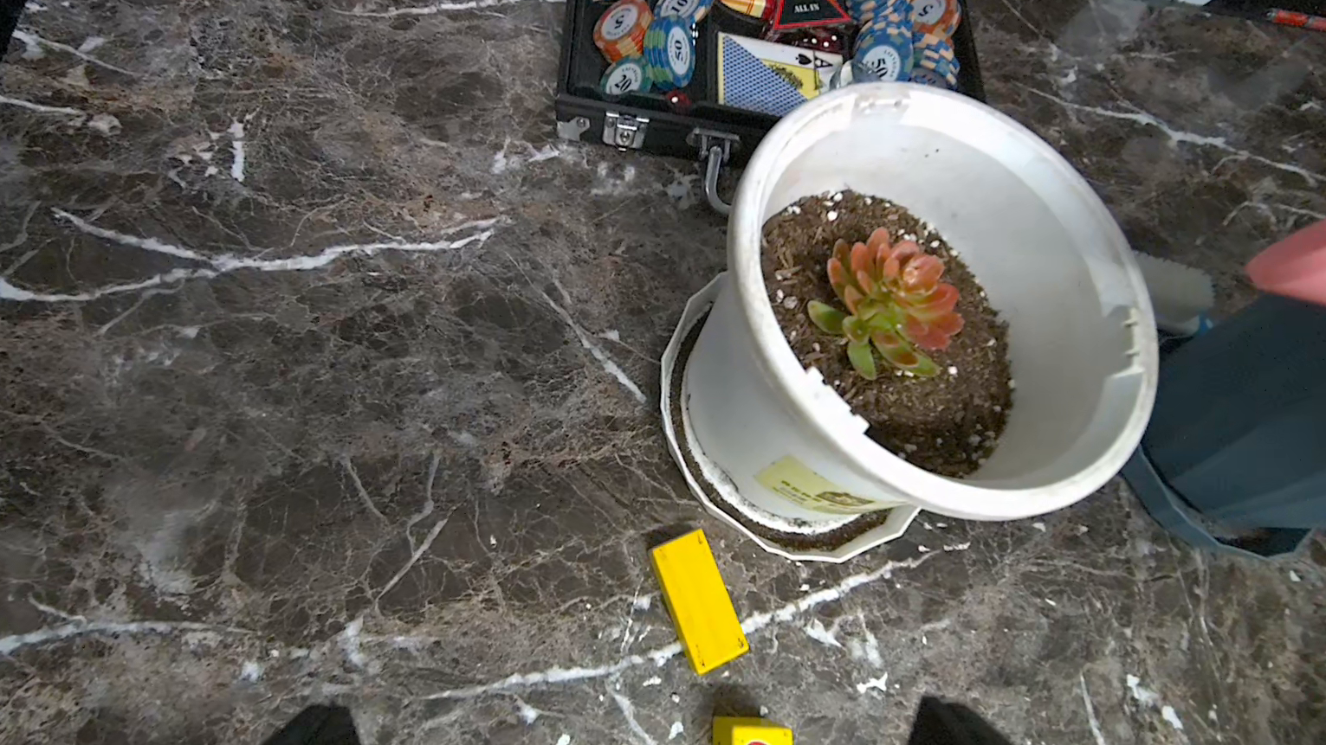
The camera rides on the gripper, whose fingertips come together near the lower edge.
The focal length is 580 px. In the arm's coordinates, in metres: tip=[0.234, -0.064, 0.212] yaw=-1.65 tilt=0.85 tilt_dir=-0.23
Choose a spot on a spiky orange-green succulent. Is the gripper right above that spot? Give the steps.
Spiky orange-green succulent: at (890, 304)
Spot straight below the gripper: (561, 670)
Offset right in the picture: about 0.123 m
Offset up in the picture: about 0.134 m
Picture right, in the arm's axes = (cos(yaw), sin(yaw)) = (cos(-1.65), sin(-1.65)) = (-0.079, -0.997)
Picture up, in the arm's axes = (-sin(yaw), cos(yaw)) = (0.997, -0.079)
Move = offset right * picture right + offset up * picture up = 0.123 * (-0.079, -0.997) + 0.134 * (0.997, -0.079) = (0.124, -0.133) m
Target = tip + move = (0.234, -0.064) + (0.124, -0.133) = (0.358, -0.197) m
Distance to move = sqrt(0.124^2 + (-0.133)^2) = 0.182 m
Lined up (within 0.02 m)? 0.182 >= 0.02, so no
